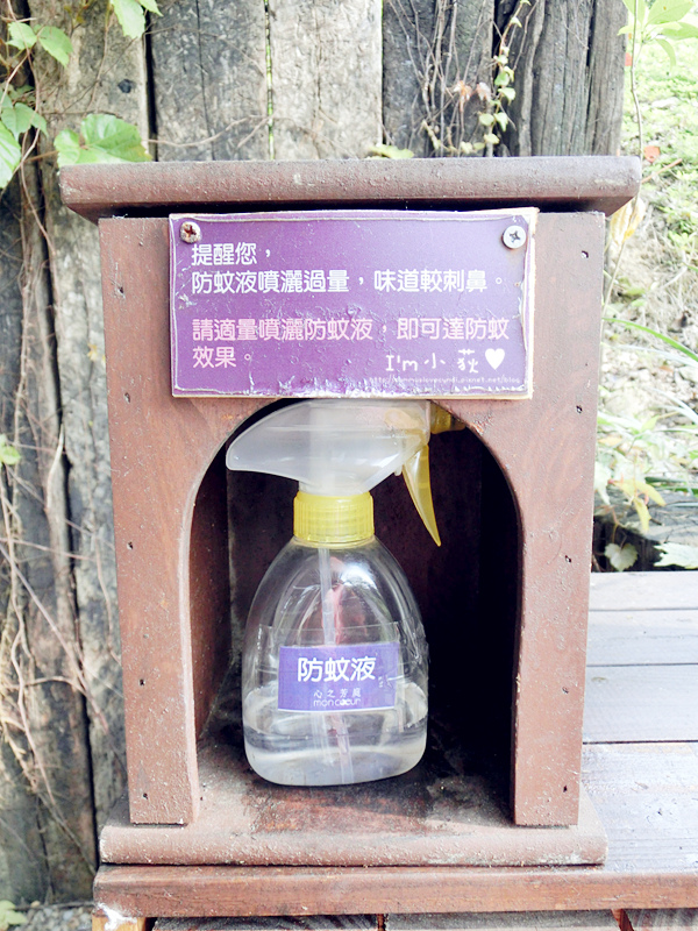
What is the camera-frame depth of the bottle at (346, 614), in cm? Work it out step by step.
Opposite edges: (326, 400), (351, 784)
Actual size across the line of sight ~ 18.8 cm
Apparent size = sqrt((351 - 326)**2 + (784 - 400)**2) = 385 px
Focal length ~ 750 px
Distance from the camera = focal length * actual size / apparent size = 750 * 18.8 / 385 = 36.6 cm
